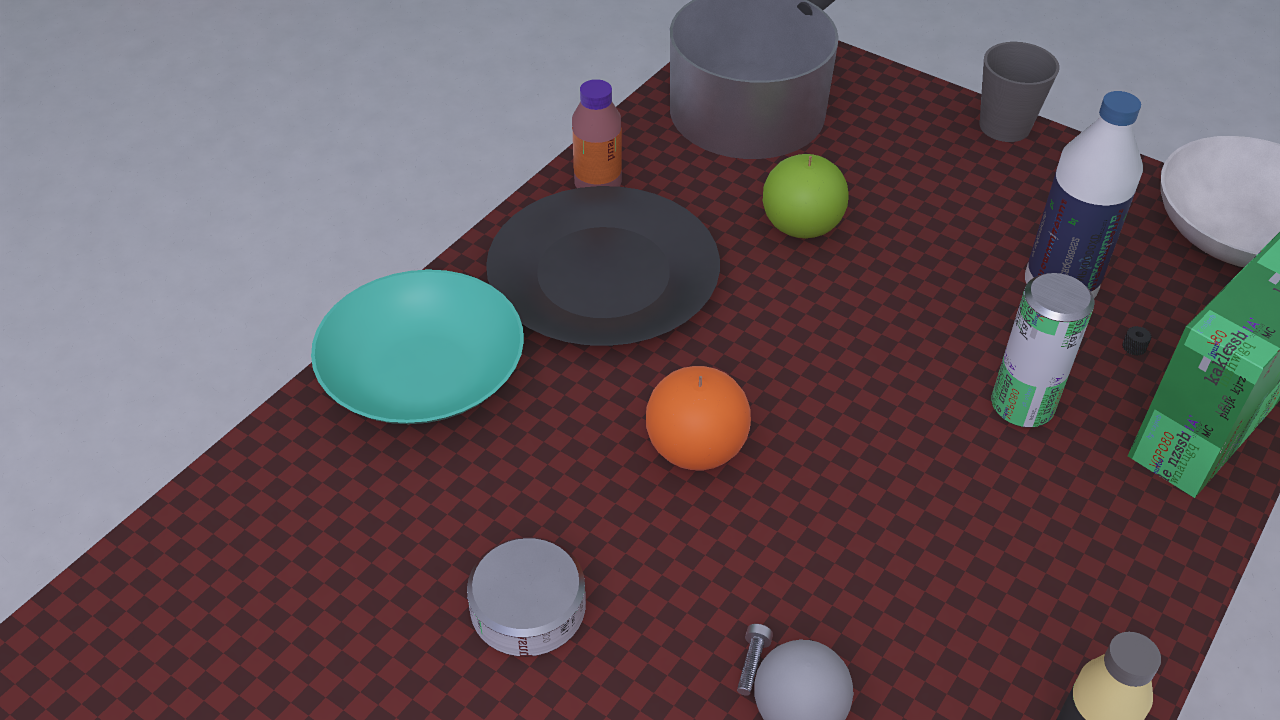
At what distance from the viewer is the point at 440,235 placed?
2.44m

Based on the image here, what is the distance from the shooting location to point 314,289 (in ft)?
7.68

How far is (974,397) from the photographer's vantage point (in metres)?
1.11

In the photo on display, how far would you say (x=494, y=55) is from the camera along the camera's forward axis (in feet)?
9.32

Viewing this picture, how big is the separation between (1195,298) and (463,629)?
727 mm

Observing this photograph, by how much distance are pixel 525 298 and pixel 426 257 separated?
4.172ft

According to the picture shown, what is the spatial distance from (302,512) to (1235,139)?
0.95 meters

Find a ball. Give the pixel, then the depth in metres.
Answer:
(803, 683), 0.853 metres

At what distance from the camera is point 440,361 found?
3.700 ft

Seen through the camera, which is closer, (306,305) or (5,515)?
(5,515)

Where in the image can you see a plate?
(604, 265)

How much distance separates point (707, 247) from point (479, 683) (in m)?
0.48

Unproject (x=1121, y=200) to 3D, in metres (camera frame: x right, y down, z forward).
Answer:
(0.405, -0.134, 1.096)

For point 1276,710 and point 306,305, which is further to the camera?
point 306,305

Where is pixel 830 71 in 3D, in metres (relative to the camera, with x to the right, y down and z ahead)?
(0.190, -0.288, 1.303)

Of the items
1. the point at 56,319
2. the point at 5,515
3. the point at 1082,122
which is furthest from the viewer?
the point at 1082,122

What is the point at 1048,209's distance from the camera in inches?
44.94

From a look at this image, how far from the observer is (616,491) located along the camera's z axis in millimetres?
1039

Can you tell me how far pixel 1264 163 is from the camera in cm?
127.9
